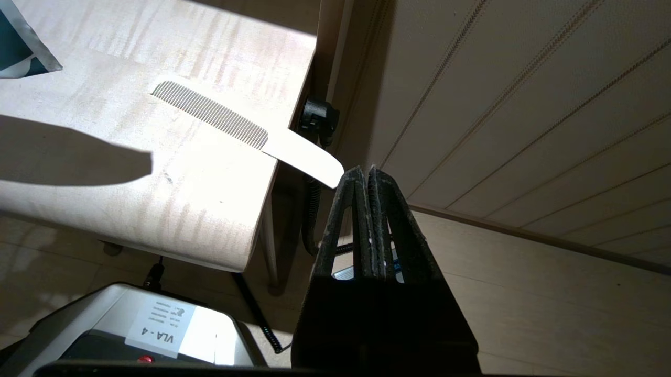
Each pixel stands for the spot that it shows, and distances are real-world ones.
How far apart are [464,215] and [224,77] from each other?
0.942m

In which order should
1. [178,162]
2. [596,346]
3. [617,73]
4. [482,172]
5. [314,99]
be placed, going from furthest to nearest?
[596,346], [482,172], [617,73], [314,99], [178,162]

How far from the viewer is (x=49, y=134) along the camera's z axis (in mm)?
244

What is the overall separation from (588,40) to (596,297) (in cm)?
95.7

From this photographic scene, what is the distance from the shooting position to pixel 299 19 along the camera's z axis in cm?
30.9

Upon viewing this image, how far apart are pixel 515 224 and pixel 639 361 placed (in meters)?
0.554

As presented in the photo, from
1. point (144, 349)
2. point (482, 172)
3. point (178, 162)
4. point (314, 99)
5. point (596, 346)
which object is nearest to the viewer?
point (178, 162)

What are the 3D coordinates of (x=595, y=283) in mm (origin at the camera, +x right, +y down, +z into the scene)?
(841, 316, 1080)

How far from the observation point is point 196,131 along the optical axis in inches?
10.05

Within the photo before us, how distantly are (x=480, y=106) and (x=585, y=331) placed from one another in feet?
2.887

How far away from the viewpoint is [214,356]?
2.117 ft

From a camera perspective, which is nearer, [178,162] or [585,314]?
[178,162]

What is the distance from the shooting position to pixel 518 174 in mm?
784

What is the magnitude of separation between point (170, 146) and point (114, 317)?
592 mm

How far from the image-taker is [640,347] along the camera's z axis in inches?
40.21

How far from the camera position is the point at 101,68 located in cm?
27.0

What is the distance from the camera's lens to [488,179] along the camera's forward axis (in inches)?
32.87

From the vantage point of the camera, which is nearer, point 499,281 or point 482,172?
point 482,172

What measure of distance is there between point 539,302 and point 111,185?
3.901 feet

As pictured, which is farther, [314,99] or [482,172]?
[482,172]

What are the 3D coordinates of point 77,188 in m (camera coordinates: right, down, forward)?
(-0.177, 0.002, 0.228)

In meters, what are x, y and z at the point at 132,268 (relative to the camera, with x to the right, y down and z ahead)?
(-0.570, 0.232, 0.937)

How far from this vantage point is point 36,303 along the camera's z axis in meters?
0.902
